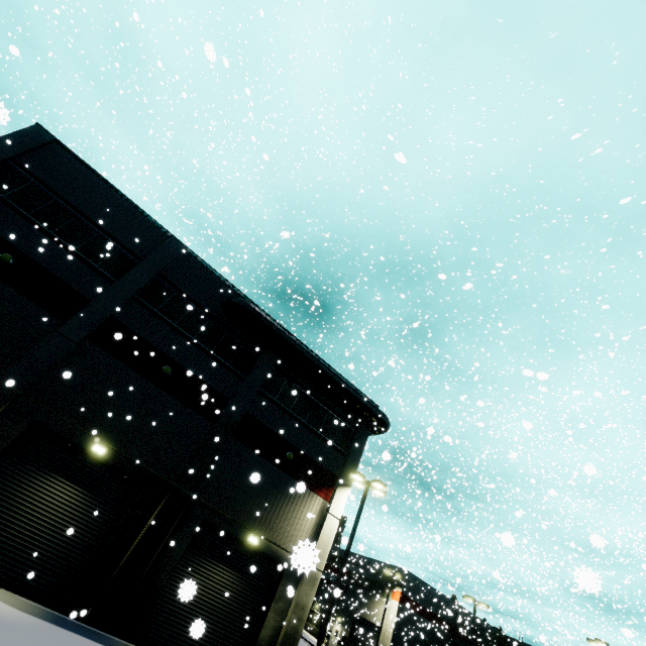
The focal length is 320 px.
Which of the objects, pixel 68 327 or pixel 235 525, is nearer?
pixel 68 327

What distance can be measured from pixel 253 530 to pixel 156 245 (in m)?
15.5

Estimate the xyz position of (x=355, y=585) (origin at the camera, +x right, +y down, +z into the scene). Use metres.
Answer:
(4.63, 37.14, 45.62)

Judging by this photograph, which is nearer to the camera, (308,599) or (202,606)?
(202,606)

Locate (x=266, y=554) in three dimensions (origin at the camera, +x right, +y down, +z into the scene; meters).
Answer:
(-2.71, 11.22, 15.64)

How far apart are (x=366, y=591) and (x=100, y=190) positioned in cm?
5382

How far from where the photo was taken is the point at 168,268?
1761 centimetres

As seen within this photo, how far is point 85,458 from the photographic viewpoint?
13312mm

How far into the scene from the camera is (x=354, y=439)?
810 inches

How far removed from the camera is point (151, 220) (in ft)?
58.8

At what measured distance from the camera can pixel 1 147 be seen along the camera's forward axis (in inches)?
586

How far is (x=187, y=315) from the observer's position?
17484mm

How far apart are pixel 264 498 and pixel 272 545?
216cm

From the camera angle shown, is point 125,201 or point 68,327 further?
point 125,201

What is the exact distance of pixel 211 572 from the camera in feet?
47.3

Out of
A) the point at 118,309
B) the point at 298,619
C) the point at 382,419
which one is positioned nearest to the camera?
the point at 118,309

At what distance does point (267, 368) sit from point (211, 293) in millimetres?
5440

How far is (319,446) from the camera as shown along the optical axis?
63.0 ft

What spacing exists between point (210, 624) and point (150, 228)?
1911cm

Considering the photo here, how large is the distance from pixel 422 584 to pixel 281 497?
38449mm

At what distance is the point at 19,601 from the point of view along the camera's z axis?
10.5 metres

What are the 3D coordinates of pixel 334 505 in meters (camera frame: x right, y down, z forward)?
(0.66, 10.30, 18.27)

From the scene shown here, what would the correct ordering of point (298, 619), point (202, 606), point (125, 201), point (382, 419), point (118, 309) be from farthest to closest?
point (382, 419)
point (125, 201)
point (298, 619)
point (202, 606)
point (118, 309)
